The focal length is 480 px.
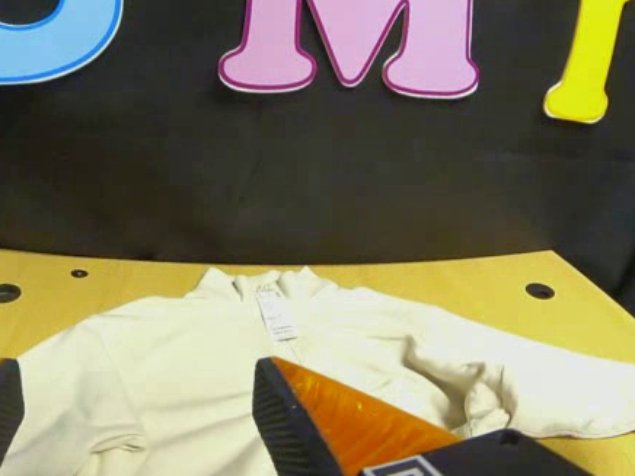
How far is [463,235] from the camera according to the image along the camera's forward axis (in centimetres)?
77.2

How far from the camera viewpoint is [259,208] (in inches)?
25.56

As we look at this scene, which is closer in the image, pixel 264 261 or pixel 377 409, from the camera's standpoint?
pixel 377 409

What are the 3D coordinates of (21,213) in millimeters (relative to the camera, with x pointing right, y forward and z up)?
(-437, 592, 31)

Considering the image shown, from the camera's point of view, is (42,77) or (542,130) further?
(542,130)

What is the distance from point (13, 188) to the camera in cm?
55.5

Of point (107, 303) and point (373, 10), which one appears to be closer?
point (373, 10)

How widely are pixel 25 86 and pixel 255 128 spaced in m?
0.299

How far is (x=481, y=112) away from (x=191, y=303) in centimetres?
50.7

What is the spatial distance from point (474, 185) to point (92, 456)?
642mm

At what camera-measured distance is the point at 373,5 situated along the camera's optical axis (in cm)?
49.5

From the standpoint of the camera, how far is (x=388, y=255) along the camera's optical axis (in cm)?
76.1

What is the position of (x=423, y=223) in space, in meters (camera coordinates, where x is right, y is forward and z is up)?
(0.168, 0.727, 0.020)

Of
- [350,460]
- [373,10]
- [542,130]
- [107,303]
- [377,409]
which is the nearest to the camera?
[350,460]

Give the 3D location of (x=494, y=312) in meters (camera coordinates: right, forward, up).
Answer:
(0.288, 0.699, -0.138)

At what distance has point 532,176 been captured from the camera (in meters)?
0.733

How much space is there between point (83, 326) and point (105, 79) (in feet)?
1.160

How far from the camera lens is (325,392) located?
0.140 m

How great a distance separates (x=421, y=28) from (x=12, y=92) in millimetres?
530

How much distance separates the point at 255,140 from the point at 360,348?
329 mm

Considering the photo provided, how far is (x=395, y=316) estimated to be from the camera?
63.3cm

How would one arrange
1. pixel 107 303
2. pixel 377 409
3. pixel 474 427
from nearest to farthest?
pixel 377 409 < pixel 474 427 < pixel 107 303

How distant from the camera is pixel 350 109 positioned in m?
0.573
